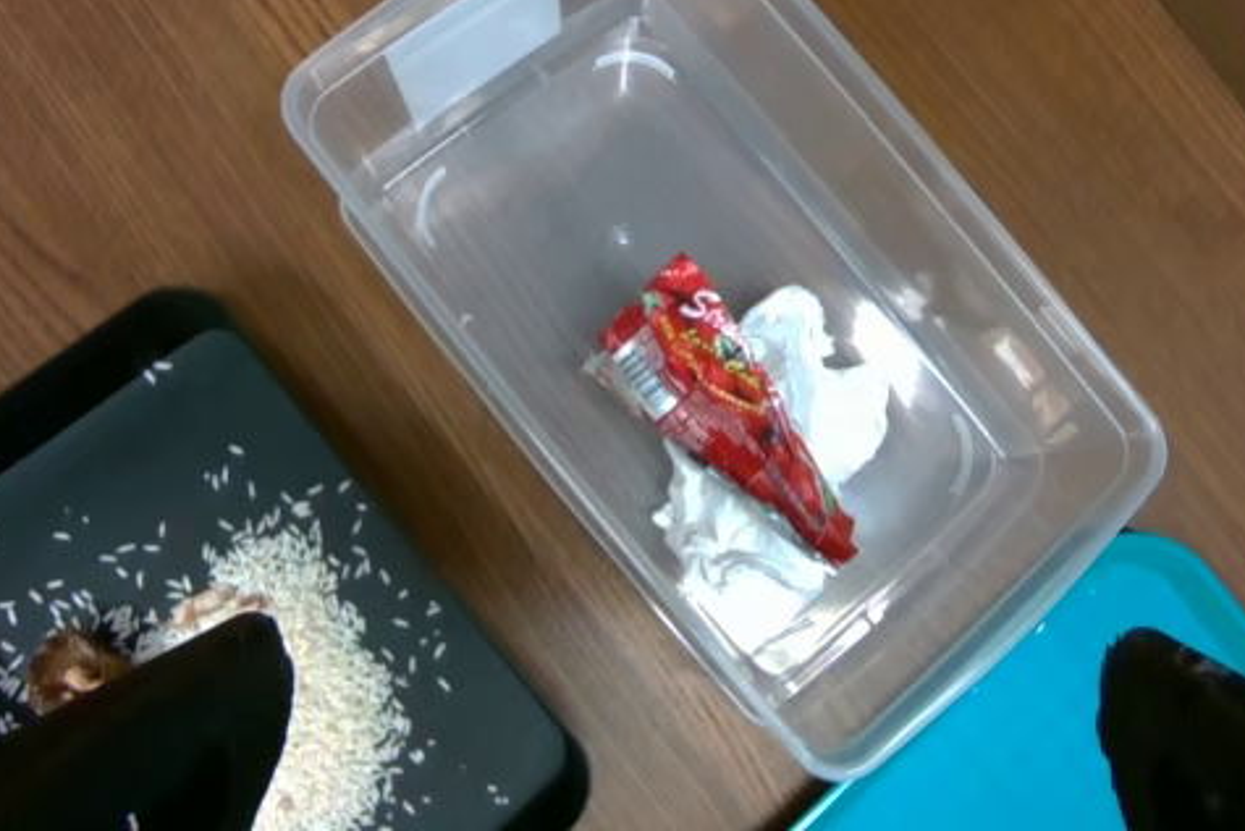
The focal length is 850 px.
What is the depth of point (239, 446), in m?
0.367
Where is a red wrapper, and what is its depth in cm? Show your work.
Pixel: (677, 363)
Opposite edges: (632, 304), (852, 525)
Span in the image = √((852 - 632)² + (525 - 304)²) = 312 px
Actual span ≈ 12.4 cm
Distance = focal length · actual span / span in the image = 850 · 12.4 / 312 = 33.8 cm
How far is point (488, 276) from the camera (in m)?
0.396
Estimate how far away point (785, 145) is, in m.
0.417
